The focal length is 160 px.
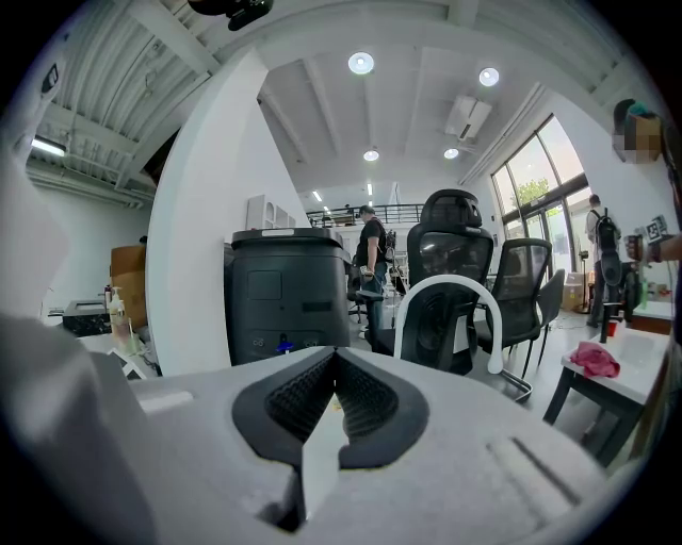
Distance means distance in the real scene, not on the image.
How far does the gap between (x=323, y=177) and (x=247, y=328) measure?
22.344 feet

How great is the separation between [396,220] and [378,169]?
2.193 metres

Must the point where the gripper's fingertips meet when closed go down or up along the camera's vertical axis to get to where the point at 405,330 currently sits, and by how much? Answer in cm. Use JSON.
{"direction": "down", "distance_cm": 21.5}

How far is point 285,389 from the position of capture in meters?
0.063

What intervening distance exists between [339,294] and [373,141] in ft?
20.899

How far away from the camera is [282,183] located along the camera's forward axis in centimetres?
278.7

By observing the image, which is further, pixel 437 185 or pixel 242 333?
pixel 437 185

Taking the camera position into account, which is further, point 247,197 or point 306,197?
point 306,197

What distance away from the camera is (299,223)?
3.420 m

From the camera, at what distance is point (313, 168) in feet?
19.476

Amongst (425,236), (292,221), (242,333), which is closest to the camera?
(425,236)

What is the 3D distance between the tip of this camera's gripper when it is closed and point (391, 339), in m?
0.864

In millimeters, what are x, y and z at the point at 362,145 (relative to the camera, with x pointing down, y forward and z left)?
(-4511, 5070, -872)

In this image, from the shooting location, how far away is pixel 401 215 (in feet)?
20.133

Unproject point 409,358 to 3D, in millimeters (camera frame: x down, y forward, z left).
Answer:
(377, 591, -294)

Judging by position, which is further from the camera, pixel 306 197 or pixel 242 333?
pixel 306 197

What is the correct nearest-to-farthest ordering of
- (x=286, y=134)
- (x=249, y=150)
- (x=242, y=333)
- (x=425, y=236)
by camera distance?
(x=425, y=236)
(x=242, y=333)
(x=249, y=150)
(x=286, y=134)

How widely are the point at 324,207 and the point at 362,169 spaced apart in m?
2.220

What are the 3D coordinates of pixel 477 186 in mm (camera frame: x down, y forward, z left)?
(-3215, 4819, -5491)

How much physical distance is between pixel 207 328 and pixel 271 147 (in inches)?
121.41

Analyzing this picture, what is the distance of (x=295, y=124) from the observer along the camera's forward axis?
13.727 feet

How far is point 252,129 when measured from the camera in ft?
5.881

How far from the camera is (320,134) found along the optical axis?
470.1 centimetres

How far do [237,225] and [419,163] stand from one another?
6804 mm

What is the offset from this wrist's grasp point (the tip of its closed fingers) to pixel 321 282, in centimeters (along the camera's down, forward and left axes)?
(0.8, 56.1, 6.7)

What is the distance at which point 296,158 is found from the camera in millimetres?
5614

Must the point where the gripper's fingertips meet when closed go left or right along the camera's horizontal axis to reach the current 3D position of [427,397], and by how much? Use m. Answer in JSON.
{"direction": "right", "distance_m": 0.043}
